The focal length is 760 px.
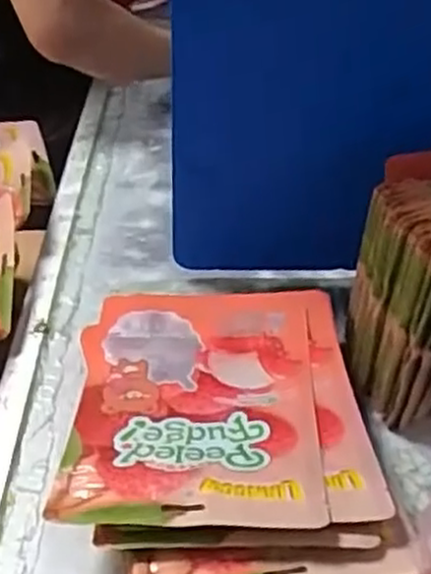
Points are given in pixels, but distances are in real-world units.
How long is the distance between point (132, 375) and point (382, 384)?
180 millimetres

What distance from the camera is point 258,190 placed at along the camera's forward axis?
0.62 meters

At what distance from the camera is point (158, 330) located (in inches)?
22.61

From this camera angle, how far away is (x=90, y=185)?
31.08 inches

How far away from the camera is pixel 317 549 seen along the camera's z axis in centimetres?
41.7

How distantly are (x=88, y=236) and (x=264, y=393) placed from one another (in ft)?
0.95

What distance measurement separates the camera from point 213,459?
464 millimetres

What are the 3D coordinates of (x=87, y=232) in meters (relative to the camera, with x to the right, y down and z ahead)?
(-0.126, -0.054, 0.737)

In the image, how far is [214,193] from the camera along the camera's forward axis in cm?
62.1

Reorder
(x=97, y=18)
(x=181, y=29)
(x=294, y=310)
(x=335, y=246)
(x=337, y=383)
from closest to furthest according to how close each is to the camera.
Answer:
(x=181, y=29)
(x=337, y=383)
(x=294, y=310)
(x=335, y=246)
(x=97, y=18)

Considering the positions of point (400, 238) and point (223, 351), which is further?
point (223, 351)

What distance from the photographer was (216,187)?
0.62 meters

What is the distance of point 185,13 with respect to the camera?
45.9 cm

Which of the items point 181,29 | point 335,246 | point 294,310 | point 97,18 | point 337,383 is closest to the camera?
point 181,29

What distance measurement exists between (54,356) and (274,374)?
0.18m

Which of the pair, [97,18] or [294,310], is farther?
[97,18]

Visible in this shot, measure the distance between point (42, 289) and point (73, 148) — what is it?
0.24 meters

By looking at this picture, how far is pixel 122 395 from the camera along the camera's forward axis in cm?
52.0

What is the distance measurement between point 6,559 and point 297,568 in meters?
0.18

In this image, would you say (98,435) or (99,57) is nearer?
(98,435)

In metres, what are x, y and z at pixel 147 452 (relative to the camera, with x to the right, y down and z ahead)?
(-0.043, 0.103, 0.472)

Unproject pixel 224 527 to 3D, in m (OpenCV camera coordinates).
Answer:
(0.005, 0.128, 0.409)

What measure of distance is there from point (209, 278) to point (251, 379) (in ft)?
0.54
